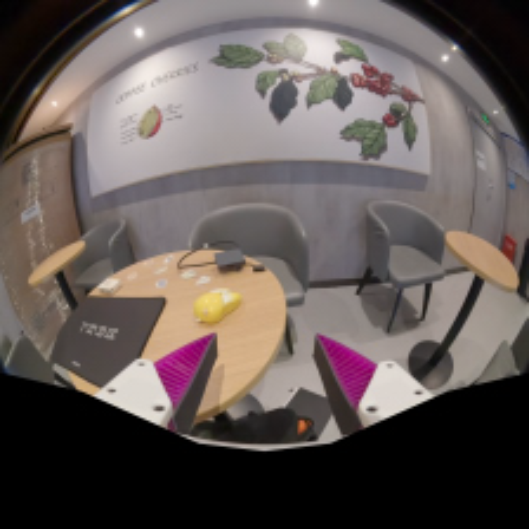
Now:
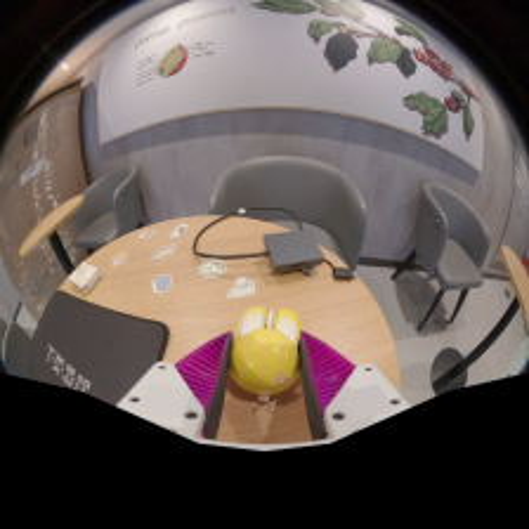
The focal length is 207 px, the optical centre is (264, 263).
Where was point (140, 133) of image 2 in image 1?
[126, 189]
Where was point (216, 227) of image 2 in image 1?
[190, 256]
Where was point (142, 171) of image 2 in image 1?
[130, 223]
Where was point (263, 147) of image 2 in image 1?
[227, 198]
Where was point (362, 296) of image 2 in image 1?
[268, 277]
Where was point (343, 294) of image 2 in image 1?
[257, 277]
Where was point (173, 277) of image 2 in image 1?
[167, 280]
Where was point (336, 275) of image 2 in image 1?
[254, 269]
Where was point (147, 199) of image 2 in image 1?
[135, 248]
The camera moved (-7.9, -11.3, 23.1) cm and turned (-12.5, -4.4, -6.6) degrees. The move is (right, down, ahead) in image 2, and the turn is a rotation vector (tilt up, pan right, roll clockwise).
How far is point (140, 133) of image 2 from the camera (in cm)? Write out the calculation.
Same point in image 1: (126, 189)
Lens distortion: too large to triangulate
Depth by eye ≈ 104.0 cm
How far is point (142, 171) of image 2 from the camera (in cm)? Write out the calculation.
Same point in image 1: (130, 223)
Lens distortion: too large to triangulate
Depth by eye ≈ 125.6 cm
